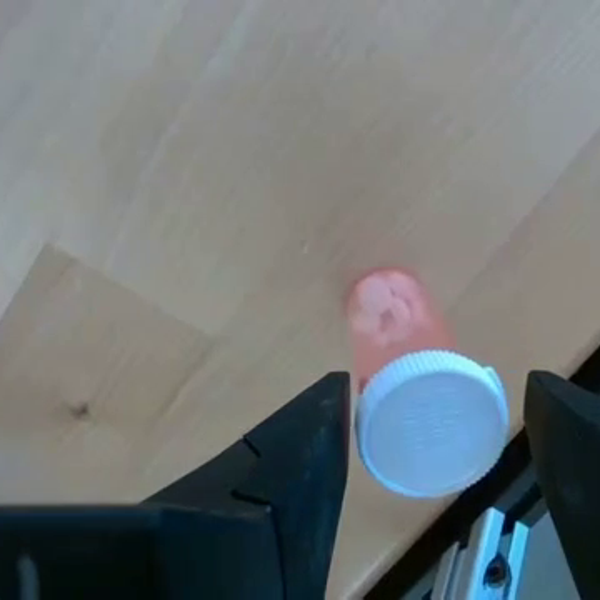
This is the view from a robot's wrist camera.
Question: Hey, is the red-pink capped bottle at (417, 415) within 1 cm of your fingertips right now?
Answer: Nope.

